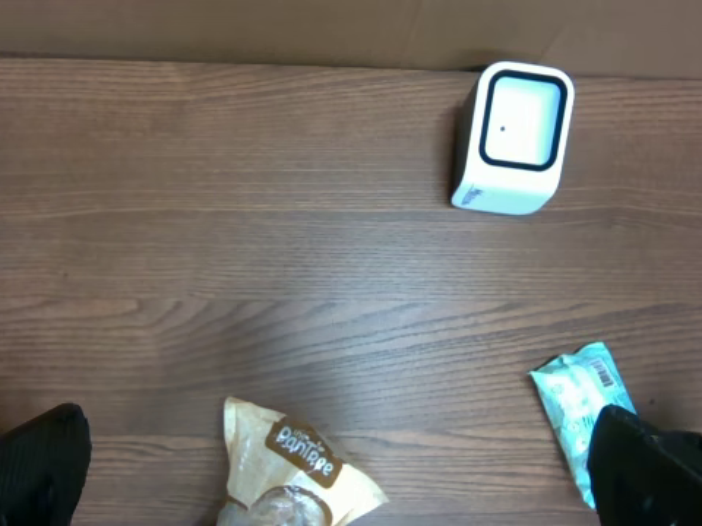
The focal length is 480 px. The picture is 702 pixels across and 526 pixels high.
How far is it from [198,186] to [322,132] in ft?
0.457

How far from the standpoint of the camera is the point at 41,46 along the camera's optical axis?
474 mm

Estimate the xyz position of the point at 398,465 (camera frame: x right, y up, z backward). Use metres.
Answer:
(0.043, -0.187, -0.437)

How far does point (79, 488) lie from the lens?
89 millimetres

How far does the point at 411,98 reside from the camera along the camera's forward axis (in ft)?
1.682

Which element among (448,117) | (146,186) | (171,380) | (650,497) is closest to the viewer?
(650,497)

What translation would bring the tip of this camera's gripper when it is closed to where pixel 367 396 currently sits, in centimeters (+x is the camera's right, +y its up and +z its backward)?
(2.0, -9.2, -35.2)

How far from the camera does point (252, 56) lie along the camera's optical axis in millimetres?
497

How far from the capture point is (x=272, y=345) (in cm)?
44.8

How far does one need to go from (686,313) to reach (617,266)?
83 mm

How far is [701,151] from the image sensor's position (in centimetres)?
53.2

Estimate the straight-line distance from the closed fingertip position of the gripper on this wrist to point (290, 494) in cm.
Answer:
32.4

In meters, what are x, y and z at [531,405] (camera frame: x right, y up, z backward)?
(0.172, -0.137, -0.459)

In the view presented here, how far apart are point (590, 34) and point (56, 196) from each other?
55.2 centimetres

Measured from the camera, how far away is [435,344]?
462mm

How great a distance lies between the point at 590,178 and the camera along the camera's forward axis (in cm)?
51.3

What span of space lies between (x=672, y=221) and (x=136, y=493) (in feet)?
1.951

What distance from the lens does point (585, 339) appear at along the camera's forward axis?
477 mm

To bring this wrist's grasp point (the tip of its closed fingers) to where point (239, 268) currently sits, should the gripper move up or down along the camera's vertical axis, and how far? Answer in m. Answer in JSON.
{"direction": "up", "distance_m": 0.029}

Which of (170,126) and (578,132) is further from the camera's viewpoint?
(578,132)

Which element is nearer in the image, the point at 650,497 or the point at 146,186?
the point at 650,497

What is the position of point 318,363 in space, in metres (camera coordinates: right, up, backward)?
(-0.032, -0.095, -0.449)

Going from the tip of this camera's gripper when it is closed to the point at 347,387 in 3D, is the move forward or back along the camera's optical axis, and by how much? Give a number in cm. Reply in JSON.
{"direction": "forward", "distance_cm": 35.2}

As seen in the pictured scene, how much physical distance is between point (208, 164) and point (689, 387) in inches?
20.85

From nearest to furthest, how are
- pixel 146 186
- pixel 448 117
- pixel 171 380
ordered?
pixel 171 380 → pixel 146 186 → pixel 448 117

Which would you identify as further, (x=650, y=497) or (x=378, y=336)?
(x=378, y=336)

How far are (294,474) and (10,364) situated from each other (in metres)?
0.283
